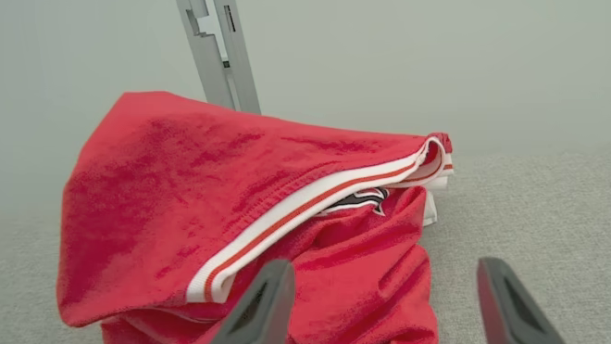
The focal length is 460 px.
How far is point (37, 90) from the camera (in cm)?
69.5
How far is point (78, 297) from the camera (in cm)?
21.3
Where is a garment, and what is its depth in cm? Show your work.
Pixel: (193, 209)
Edge pixels: (61, 217), (430, 263)
Size in the image = sqrt((430 - 61)^2 + (263 - 217)^2) = 372 px
Physical size: about 18.0 cm
Distance = focal length * physical size / size in the image = 460 * 18.0 / 372 = 22.3 cm
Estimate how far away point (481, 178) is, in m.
0.41
